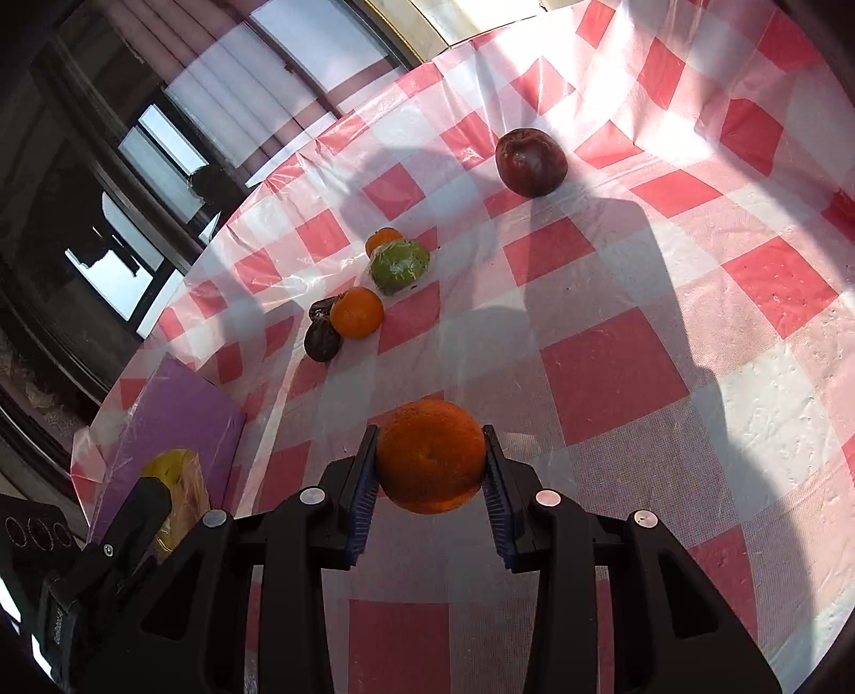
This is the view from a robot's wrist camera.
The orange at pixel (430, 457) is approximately 3.4 centimetres in width.
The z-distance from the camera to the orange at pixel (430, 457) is 9.5 centimetres.
